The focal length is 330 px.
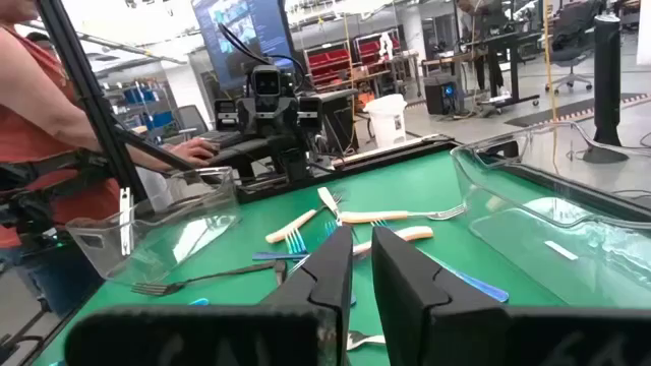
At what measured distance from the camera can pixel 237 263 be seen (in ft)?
1.52

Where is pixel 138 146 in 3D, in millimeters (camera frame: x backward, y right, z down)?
(-692, -395, -79)

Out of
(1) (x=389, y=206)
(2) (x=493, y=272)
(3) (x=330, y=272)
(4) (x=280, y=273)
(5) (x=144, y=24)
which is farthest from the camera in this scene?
(5) (x=144, y=24)

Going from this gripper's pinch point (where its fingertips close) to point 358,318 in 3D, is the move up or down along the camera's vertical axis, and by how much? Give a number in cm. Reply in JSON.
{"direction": "down", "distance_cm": 10.9}

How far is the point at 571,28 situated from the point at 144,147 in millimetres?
4120

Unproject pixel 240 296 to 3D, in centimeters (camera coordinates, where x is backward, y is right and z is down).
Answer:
(-38.8, -10.0, 13.3)

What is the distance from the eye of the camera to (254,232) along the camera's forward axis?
54.9cm

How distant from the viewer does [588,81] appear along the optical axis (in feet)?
12.47

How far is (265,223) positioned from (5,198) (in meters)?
0.57

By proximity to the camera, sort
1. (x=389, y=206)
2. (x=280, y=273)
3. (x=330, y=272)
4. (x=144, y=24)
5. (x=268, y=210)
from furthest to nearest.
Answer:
(x=144, y=24), (x=268, y=210), (x=389, y=206), (x=280, y=273), (x=330, y=272)

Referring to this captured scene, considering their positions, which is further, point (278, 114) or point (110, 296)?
point (278, 114)

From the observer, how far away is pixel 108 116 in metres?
0.66

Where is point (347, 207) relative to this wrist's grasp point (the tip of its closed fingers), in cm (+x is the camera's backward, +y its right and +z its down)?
(-44.7, 2.6, 2.2)

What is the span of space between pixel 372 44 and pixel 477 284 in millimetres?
4468

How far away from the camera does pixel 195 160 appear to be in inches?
27.21

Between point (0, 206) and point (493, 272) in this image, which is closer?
point (493, 272)

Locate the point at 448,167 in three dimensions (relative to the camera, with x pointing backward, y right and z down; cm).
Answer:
(-62.2, 23.2, -3.2)

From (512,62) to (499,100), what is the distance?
0.44 m

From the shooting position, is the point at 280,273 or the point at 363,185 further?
the point at 363,185

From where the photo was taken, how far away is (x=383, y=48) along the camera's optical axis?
432.1 cm

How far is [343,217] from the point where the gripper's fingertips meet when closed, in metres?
0.41

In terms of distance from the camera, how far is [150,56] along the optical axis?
4219mm

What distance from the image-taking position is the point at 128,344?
35mm

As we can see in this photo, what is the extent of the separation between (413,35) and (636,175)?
4.62 metres

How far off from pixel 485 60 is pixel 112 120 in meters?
4.29

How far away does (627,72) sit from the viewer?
3616mm

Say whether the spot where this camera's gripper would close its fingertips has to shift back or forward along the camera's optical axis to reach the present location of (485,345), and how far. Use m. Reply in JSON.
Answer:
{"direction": "back", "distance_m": 0.066}
